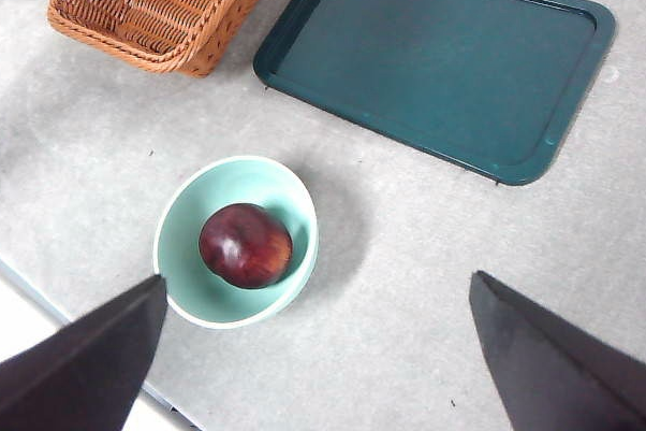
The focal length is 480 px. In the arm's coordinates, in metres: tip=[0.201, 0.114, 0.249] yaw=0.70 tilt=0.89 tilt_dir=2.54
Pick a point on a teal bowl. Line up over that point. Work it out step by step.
Teal bowl: pixel (199, 296)
Spot straight below the gripper: (426, 370)
Gap right in the picture ≈ -0.152 m
Gap up in the picture ≈ 0.049 m
Picture right, in the arm's axes = (cos(yaw), sin(yaw)) = (cos(0.70), sin(0.70)) = (0.765, 0.644)
Picture up, in the arm's axes = (-sin(yaw), cos(yaw)) = (-0.644, 0.765)
Move = gap right × picture right + gap up × picture up = -0.152 × (0.765, 0.644) + 0.049 × (-0.644, 0.765) = (-0.148, -0.060) m
New position = tip + move = (0.201, 0.114) + (-0.148, -0.060) = (0.053, 0.054) m
Distance to move = √((-0.148)² + (-0.060)²) = 0.160 m
Lined up before moving (within 0.02 m)? 0.160 ≥ 0.02, so no
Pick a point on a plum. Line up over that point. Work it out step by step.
Plum: pixel (244, 243)
Spot straight below the gripper: (426, 370)
Gap right in the picture ≈ -0.107 m
Gap up in the picture ≈ 0.077 m
Picture right, in the arm's axes = (cos(yaw), sin(yaw)) = (cos(0.70), sin(0.70)) = (0.765, 0.644)
Picture up, in the arm's axes = (-sin(yaw), cos(yaw)) = (-0.644, 0.765)
Move = gap right × picture right + gap up × picture up = -0.107 × (0.765, 0.644) + 0.077 × (-0.644, 0.765) = (-0.131, -0.010) m
New position = tip + move = (0.201, 0.114) + (-0.131, -0.010) = (0.070, 0.104) m
Distance to move = √((-0.131)² + (-0.010)²) = 0.131 m
Lined up before moving (within 0.02 m)? 0.131 ≥ 0.02, so no
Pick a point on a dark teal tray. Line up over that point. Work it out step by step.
Dark teal tray: pixel (468, 68)
Spot straight below the gripper: (426, 370)
Gap right in the picture ≈ 0.057 m
Gap up in the picture ≈ 0.221 m
Picture right, in the arm's axes = (cos(yaw), sin(yaw)) = (cos(0.70), sin(0.70)) = (0.765, 0.644)
Picture up, in the arm's axes = (-sin(yaw), cos(yaw)) = (-0.644, 0.765)
Move = gap right × picture right + gap up × picture up = 0.057 × (0.765, 0.644) + 0.221 × (-0.644, 0.765) = (-0.099, 0.206) m
New position = tip + move = (0.201, 0.114) + (-0.099, 0.206) = (0.102, 0.320) m
Distance to move = √((-0.099)² + 0.206²) = 0.229 m
Lined up before moving (within 0.02 m)? 0.229 ≥ 0.02, so no
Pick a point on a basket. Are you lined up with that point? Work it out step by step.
Basket: pixel (163, 23)
Spot straight below the gripper: (426, 370)
Gap right in the picture ≈ -0.229 m
Gap up in the picture ≈ 0.332 m
Picture right, in the arm's axes = (cos(yaw), sin(yaw)) = (cos(0.70), sin(0.70)) = (0.765, 0.644)
Picture up, in the arm's axes = (-sin(yaw), cos(yaw)) = (-0.644, 0.765)
Move = gap right × picture right + gap up × picture up = -0.229 × (0.765, 0.644) + 0.332 × (-0.644, 0.765) = (-0.389, 0.107) m
New position = tip + move = (0.201, 0.114) + (-0.389, 0.107) = (-0.188, 0.221) m
Distance to move = √((-0.389)² + 0.107²) = 0.403 m
Lined up (within 0.02 m)? 0.403 ≥ 0.02, so no
